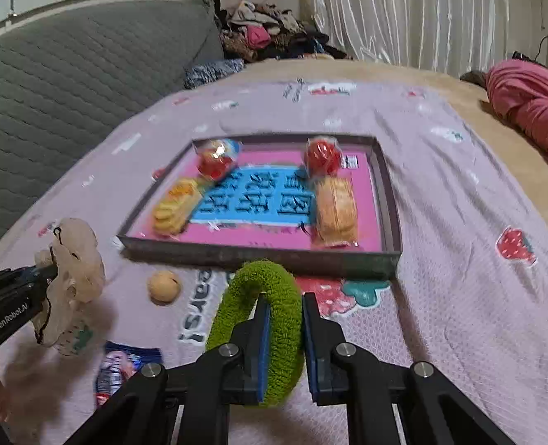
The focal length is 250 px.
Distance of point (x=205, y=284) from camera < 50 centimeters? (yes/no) yes
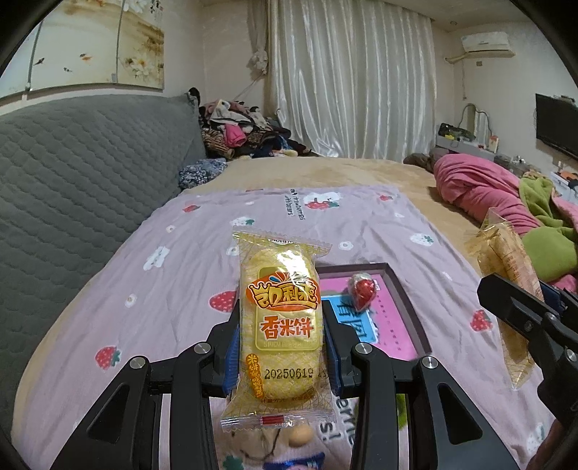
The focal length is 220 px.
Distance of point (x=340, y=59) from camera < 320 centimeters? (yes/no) yes
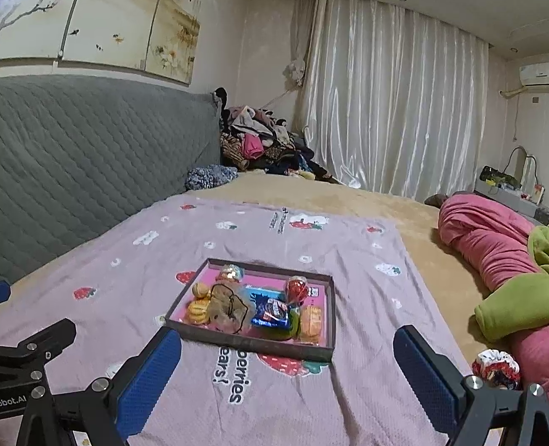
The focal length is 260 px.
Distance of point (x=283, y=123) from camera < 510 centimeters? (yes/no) yes
